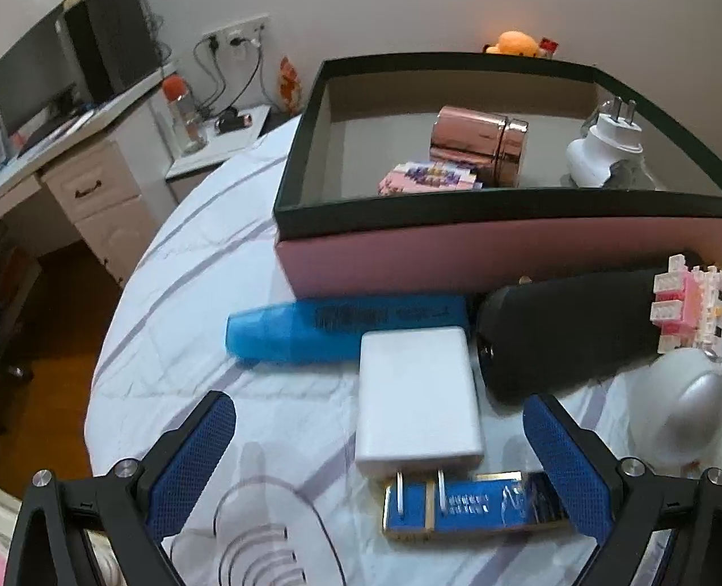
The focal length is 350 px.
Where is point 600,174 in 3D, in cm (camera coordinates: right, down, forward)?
(13.6, -6.8, 15.7)

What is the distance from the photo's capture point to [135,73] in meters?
0.744

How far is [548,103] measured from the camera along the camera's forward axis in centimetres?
26.9

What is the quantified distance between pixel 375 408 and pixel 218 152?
102.3 cm

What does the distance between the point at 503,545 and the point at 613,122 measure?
21.6 cm

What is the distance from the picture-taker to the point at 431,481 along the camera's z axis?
0.095 metres

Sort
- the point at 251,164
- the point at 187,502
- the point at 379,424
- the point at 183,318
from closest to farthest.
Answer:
the point at 187,502
the point at 379,424
the point at 183,318
the point at 251,164

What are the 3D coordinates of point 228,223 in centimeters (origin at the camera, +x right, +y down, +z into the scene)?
(-8.4, -4.4, 20.8)

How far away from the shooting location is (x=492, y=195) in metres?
0.112

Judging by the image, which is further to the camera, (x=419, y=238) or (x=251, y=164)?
(x=251, y=164)

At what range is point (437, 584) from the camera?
0.080m

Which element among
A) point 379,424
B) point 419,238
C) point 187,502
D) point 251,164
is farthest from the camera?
point 251,164

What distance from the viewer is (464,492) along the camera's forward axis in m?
0.091

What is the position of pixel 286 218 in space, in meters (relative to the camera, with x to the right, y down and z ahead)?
(-0.026, -0.026, 0.119)

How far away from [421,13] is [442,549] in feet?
4.364

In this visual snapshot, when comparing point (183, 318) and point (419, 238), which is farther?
point (183, 318)

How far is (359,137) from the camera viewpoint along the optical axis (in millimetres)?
257

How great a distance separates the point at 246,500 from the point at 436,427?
0.240ft

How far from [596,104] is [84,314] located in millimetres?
1772

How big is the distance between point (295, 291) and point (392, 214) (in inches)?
2.09

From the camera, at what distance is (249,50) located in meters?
0.944

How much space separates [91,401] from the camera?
0.458 feet

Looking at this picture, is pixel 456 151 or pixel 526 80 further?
pixel 526 80
